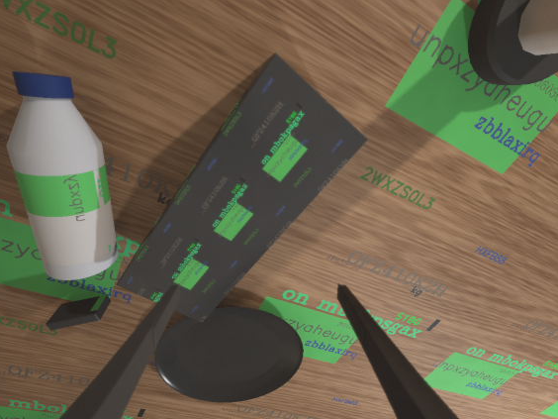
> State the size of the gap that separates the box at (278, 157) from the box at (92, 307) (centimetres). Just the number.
8
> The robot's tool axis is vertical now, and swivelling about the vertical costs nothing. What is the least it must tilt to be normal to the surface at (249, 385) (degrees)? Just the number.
22
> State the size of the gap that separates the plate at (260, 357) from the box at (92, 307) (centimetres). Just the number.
7
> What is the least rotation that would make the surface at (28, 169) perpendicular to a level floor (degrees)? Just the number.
80
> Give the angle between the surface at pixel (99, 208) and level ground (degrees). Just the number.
72
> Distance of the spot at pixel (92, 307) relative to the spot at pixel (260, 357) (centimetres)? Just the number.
22
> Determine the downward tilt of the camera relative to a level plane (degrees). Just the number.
62
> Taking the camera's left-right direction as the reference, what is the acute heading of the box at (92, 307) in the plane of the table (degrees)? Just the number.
9
